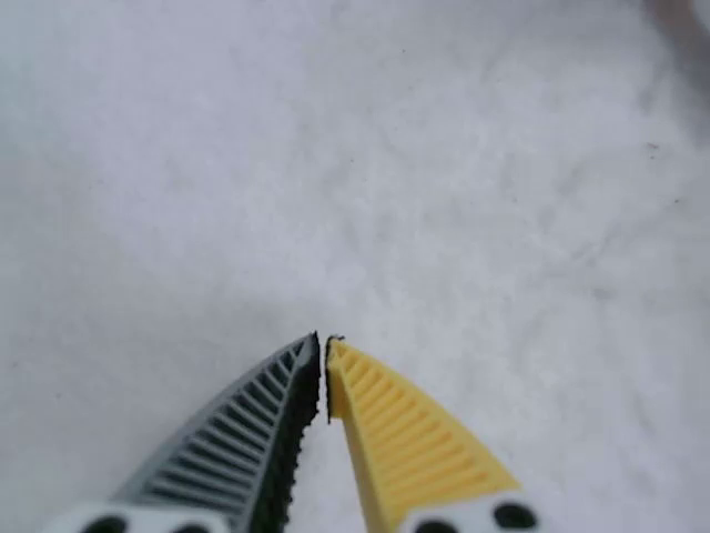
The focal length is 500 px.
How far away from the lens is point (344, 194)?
0.153m

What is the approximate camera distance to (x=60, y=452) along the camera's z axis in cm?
13.9

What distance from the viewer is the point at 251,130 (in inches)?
6.11

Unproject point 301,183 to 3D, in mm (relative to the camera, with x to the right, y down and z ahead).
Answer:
(-17, -26, 153)

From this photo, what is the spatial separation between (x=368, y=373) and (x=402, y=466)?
0.028m

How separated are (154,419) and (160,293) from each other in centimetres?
3.5

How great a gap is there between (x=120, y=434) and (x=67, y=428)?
1.5 cm

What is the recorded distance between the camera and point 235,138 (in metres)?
0.155

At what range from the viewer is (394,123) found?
0.514 ft

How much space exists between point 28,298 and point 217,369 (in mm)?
59

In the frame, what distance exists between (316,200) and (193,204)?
3.7 centimetres

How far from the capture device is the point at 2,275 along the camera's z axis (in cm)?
14.4

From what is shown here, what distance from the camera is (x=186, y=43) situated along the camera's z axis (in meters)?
0.159

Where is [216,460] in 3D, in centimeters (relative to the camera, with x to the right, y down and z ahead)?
(-2.5, 3.4, 8.9)

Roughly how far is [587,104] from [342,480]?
0.137m

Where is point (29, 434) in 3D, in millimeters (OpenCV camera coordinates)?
(-91, 46, 139)

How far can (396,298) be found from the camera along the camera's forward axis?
0.487 ft

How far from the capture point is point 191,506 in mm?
78
